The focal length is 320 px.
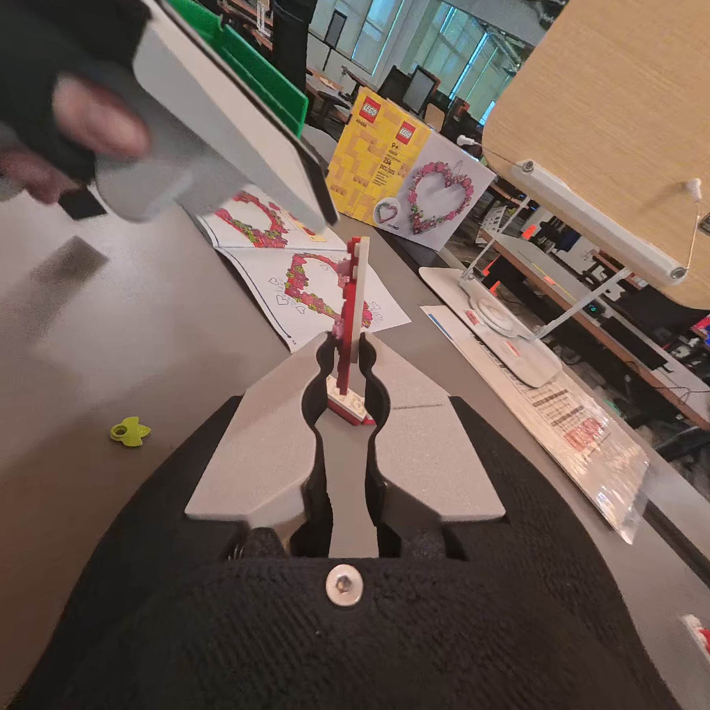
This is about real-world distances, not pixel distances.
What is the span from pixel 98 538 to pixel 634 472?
48.6 cm

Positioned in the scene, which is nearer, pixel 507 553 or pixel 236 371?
pixel 507 553

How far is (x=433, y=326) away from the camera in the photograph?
14.83 inches

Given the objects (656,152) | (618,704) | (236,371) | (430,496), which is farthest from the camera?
(656,152)

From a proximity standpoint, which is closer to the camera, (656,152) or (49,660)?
(49,660)

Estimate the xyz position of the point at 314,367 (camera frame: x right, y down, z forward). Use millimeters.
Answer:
(-14, 4, 108)

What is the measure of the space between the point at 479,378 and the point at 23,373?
13.84 inches

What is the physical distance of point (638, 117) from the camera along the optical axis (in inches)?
13.49

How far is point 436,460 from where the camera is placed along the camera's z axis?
0.247 feet

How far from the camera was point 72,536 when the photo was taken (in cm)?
11.4

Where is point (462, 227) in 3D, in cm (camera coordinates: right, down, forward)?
(157.8, -188.6, 482.1)

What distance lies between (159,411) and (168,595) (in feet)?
0.44

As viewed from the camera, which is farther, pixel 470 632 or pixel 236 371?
pixel 236 371

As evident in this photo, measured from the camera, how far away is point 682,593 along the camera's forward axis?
0.27m

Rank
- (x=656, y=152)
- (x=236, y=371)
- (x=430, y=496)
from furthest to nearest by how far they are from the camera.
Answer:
(x=656, y=152), (x=236, y=371), (x=430, y=496)

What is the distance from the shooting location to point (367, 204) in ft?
1.56

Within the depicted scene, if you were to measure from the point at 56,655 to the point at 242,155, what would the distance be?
0.12 m

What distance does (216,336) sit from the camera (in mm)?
211

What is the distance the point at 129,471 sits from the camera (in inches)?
5.38

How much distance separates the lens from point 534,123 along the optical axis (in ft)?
1.21

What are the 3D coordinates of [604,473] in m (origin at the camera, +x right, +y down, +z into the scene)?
(0.255, 0.122, 0.332)

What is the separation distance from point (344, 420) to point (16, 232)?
0.23 metres

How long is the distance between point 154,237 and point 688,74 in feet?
1.70
